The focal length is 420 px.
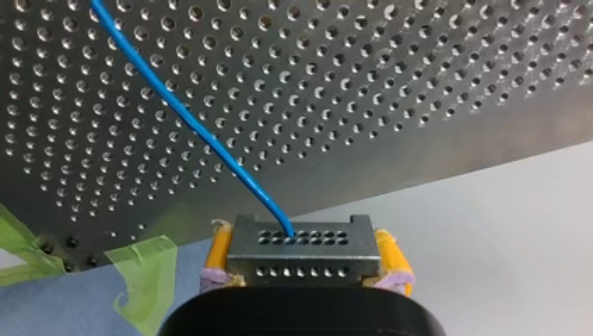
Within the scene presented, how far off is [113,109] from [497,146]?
1.002 ft

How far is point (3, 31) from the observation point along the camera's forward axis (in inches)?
10.89

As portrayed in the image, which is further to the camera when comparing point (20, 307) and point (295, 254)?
point (20, 307)

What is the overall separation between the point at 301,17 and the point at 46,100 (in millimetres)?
195

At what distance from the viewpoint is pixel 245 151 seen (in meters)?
0.346

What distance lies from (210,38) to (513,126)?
244mm

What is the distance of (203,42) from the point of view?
286 mm

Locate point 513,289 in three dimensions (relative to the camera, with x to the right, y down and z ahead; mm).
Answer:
(268, 136, 526)

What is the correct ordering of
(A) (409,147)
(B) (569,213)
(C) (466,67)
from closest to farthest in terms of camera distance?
(C) (466,67) < (A) (409,147) < (B) (569,213)

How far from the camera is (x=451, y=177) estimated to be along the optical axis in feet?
1.213

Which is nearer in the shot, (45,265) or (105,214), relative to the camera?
(105,214)

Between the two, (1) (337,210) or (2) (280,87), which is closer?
(2) (280,87)

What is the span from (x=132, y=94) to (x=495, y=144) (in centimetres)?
28.9

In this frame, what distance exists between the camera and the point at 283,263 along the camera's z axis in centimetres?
11.3

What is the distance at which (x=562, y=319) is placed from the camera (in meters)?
0.616

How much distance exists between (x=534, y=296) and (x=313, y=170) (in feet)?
1.275

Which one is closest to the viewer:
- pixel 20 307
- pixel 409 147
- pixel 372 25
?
pixel 372 25

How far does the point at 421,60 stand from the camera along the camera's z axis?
0.982 ft

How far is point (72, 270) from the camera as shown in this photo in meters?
0.434

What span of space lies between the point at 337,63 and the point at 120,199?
224 millimetres

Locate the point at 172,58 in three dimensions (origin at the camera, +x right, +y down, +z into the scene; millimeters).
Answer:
(-87, -84, 292)

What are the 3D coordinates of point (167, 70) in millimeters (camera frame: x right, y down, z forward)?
(-93, -77, 298)

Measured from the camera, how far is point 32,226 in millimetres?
394
